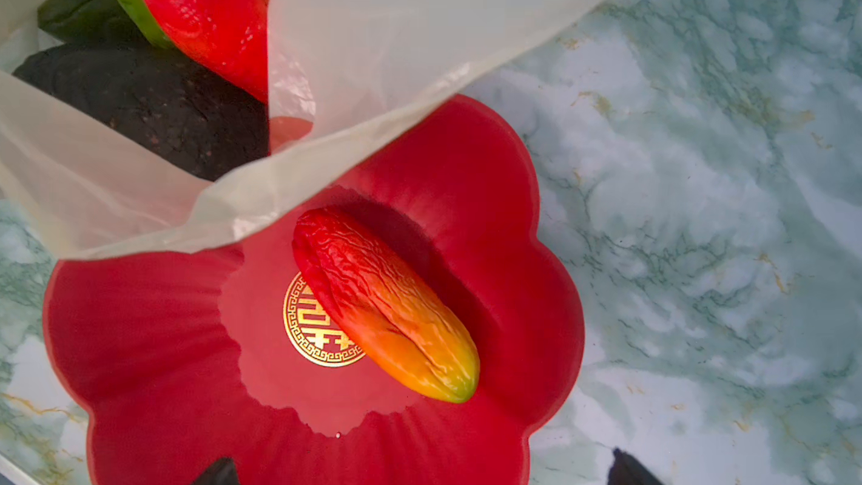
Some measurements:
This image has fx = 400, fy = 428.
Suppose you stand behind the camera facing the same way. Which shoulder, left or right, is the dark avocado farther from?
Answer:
right
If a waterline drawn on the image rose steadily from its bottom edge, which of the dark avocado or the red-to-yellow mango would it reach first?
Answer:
the red-to-yellow mango
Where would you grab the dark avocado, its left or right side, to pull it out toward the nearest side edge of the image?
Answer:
left
